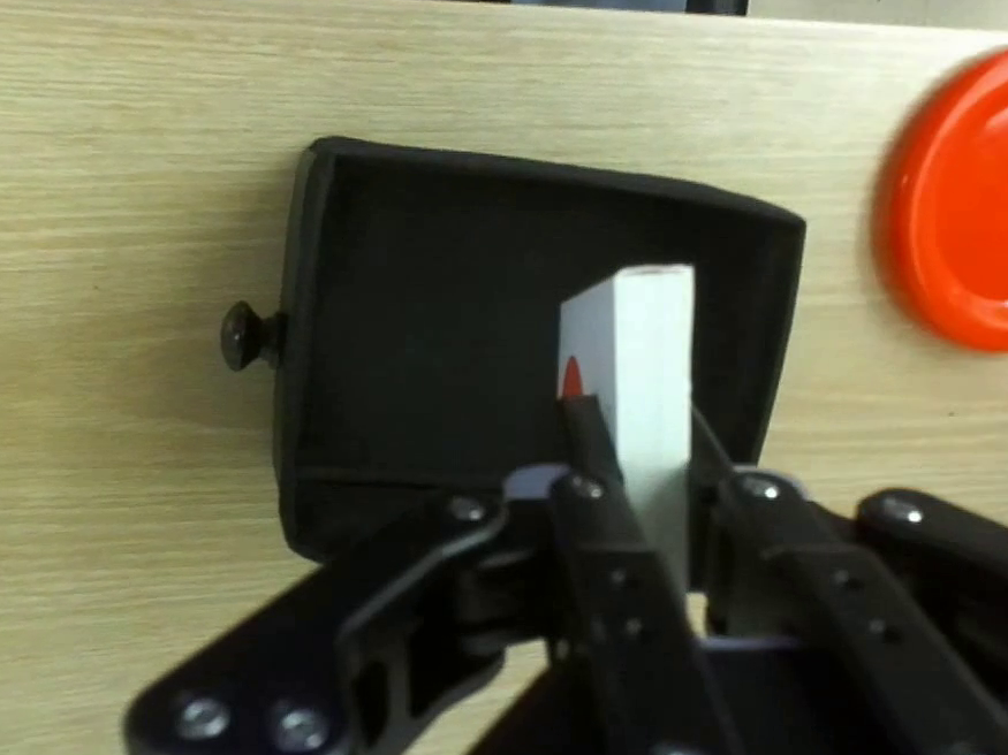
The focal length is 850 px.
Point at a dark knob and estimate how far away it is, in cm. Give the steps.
Position in the image: (251, 333)
Edge pixels: (246, 367), (254, 311)
Size in the image = sqrt((254 - 246)**2 + (367 - 311)**2) = 57 px
True size ~ 1.9 cm
Distance = focal length * true size / size in the image = 850 * 1.9 / 57 = 28.3 cm
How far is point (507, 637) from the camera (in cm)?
12.4
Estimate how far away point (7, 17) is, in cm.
27.7
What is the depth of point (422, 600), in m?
0.104
